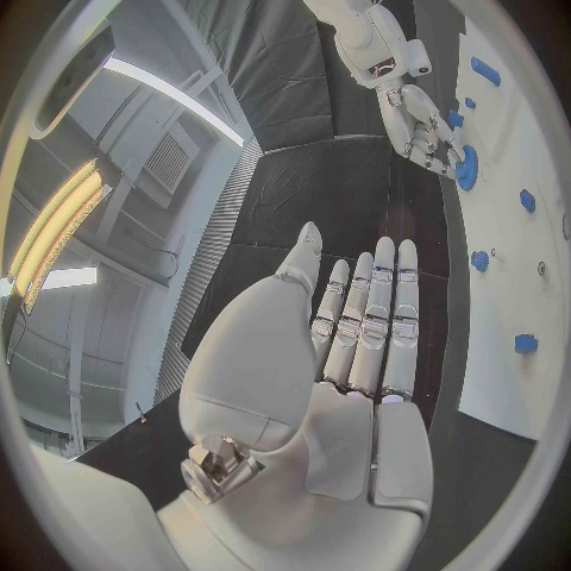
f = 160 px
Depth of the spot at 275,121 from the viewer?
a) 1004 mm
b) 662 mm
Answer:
a) 1004 mm
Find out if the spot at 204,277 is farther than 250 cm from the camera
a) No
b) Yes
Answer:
a) No
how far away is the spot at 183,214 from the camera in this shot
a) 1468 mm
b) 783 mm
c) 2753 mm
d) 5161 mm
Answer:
a) 1468 mm
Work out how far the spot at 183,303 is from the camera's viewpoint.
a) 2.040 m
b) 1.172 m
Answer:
b) 1.172 m
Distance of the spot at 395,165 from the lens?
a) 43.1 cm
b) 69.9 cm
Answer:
b) 69.9 cm
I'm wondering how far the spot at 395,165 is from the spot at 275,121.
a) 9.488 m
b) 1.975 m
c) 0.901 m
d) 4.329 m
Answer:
c) 0.901 m
